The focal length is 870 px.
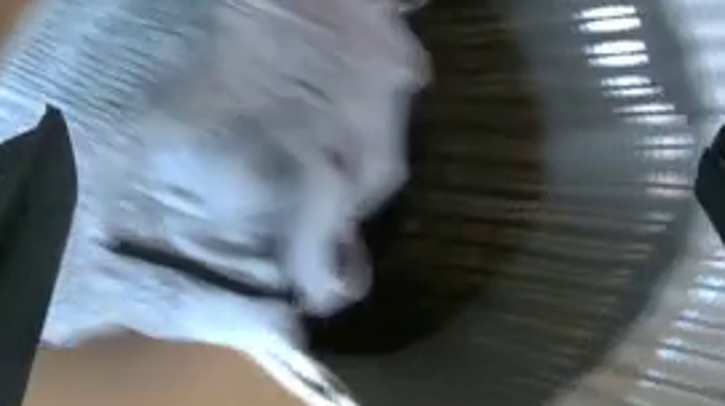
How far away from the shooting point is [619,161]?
720 mm

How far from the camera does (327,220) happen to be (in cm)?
27.7

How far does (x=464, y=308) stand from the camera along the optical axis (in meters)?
0.729

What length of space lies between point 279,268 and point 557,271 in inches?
18.74

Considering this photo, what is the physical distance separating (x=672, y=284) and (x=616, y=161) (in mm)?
117

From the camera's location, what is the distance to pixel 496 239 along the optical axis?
769mm

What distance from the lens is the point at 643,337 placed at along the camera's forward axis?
2.069 feet

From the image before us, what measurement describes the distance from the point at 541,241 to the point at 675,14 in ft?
0.701

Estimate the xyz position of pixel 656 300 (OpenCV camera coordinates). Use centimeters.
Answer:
(21.8, 7.3, 65.1)

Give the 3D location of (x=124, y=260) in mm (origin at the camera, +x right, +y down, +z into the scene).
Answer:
(-72, 18, 262)

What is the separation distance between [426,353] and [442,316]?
0.164 feet

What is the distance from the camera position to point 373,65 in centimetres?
29.4

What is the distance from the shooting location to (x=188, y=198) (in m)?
0.261

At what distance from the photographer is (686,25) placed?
2.109 feet

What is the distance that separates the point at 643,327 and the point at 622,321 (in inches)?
0.72

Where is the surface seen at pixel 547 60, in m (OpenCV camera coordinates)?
(0.152, -0.118, 0.721)

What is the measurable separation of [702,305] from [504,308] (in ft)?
0.499

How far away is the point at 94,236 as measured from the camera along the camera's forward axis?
25.9 cm
